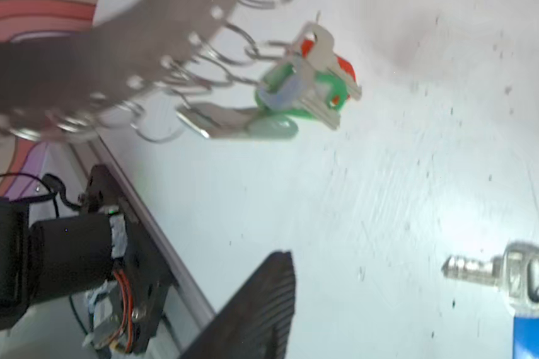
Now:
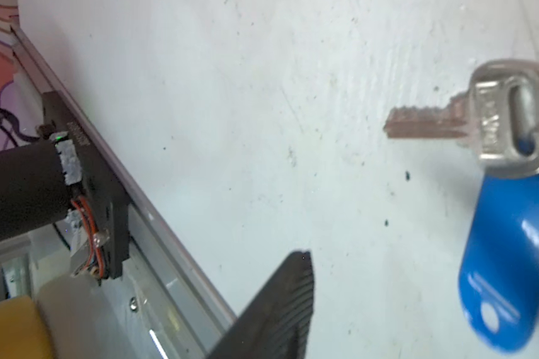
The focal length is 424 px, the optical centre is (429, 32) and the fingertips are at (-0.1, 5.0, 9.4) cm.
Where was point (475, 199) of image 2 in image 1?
[504, 328]
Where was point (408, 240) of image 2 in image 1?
[447, 350]
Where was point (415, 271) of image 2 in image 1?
out of view
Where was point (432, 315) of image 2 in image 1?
out of view
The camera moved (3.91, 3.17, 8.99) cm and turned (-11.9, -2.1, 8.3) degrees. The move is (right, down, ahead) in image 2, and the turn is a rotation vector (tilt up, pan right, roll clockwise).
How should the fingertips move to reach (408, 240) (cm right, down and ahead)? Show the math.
Match in image 1: (447, 350)
Lens distortion: small
Without the rotation = (447, 350) rotated by (11.9, 2.1, -8.3) degrees = (494, 225)
Parallax in x = 494 - 408 = 86 px
Pixels from centre = 494 - 429 = 65 px
Depth = (focal length · move right - pixels from centre · move ahead) / parallax = (424 · 3.91 - 65 · 8.99) / 86 = (1657.84 - 584.35) / 86 = 1073.49 / 86 = 12.5 cm
Right of the camera ≈ -0.6 cm
Down from the camera ≈ 5.8 cm
Offset = (right, down, depth) - fingertips = (-0.6, 5.8, 12.5) - (-0.1, 5.0, 9.4) = (-0.5, 0.8, 3.1) cm
Between the fingers? no
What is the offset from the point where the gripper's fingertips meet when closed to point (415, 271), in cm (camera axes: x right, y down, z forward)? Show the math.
Match in image 1: out of view, so can't triangulate
Estimated depth ≈ 12.8 cm
Right of the camera ≈ -0.4 cm
Down from the camera ≈ 6.7 cm
Offset = (right, down, depth) - fingertips = (-0.4, 6.7, 12.8) - (-0.1, 5.0, 9.4) = (-0.3, 1.7, 3.4) cm
Between the fingers? no
